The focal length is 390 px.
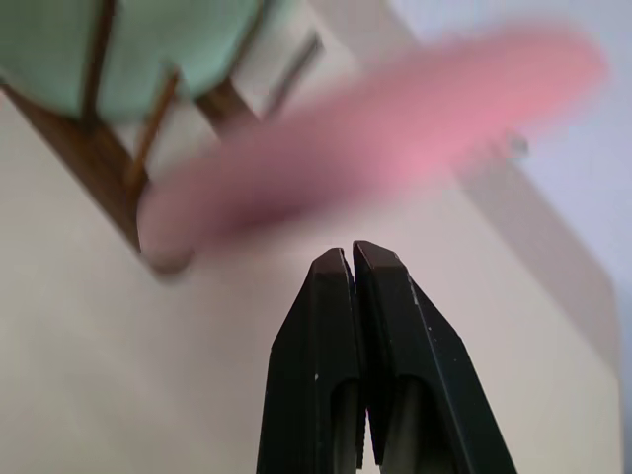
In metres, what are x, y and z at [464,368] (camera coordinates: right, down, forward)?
(0.025, 0.021, 0.062)

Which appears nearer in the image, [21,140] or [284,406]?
[284,406]

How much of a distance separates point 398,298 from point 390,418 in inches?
0.78

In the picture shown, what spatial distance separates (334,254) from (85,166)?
0.17 meters

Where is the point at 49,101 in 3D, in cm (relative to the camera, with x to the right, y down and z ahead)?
(-13.1, -6.8, 19.3)

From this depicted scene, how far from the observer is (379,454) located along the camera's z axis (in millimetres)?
69

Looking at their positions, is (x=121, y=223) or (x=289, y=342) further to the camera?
(x=121, y=223)

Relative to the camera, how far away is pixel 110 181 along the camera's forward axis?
0.20 m

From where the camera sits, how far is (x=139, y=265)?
202mm

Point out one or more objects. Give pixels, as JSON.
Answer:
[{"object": "green plate", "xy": [128, 50]}, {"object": "pink plate", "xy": [375, 149]}]

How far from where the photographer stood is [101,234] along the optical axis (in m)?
0.20

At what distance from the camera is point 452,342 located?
0.217 feet

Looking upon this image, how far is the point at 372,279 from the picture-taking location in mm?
75

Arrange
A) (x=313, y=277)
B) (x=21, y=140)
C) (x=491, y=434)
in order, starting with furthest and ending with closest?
(x=21, y=140), (x=313, y=277), (x=491, y=434)

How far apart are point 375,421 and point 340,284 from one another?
2.5 cm

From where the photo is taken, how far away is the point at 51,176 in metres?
0.20

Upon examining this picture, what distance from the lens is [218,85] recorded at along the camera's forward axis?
26.4 cm

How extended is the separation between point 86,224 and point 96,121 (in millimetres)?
57
